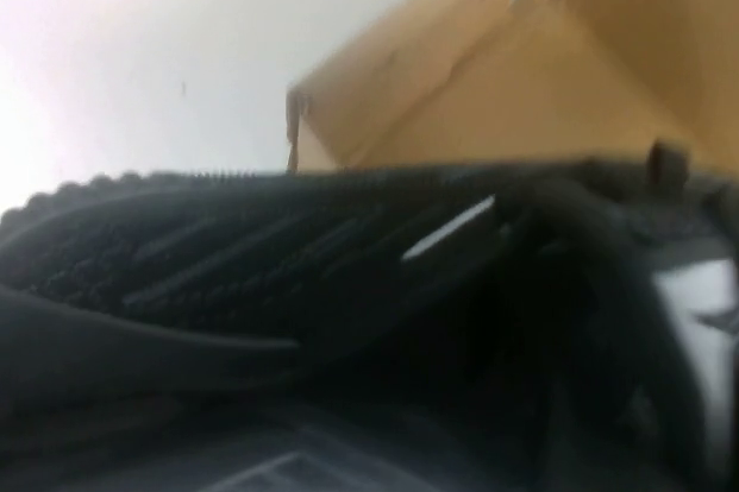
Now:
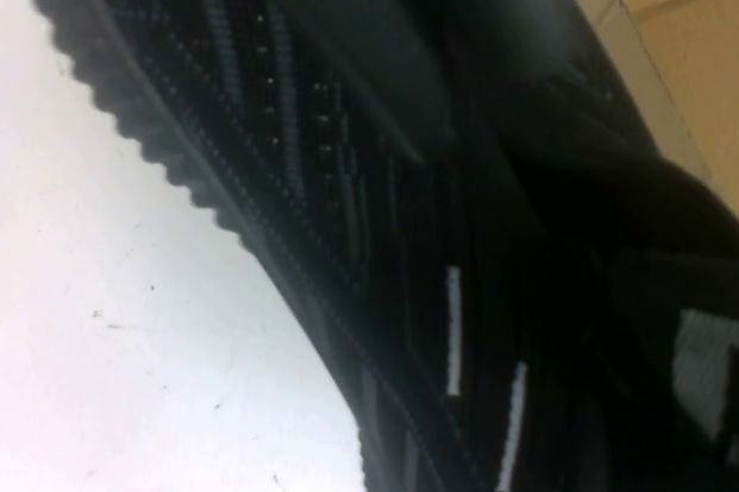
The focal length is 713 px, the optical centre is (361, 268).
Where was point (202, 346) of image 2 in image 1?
out of view
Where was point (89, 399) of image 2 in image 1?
out of view
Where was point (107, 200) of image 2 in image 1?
out of view
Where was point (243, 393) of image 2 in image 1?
out of view
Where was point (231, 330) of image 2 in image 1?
out of view
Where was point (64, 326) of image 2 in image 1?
out of view
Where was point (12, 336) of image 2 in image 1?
out of view
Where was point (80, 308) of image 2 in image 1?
out of view
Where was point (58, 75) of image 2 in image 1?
out of view
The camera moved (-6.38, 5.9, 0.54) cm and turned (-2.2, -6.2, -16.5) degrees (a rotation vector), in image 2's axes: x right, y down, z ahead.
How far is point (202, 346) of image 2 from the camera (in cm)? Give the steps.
Match in image 1: out of view, so can't triangulate
Depth ≈ 37.9 cm
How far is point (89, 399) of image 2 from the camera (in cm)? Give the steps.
Match in image 1: out of view, so can't triangulate
Depth ≈ 37.2 cm
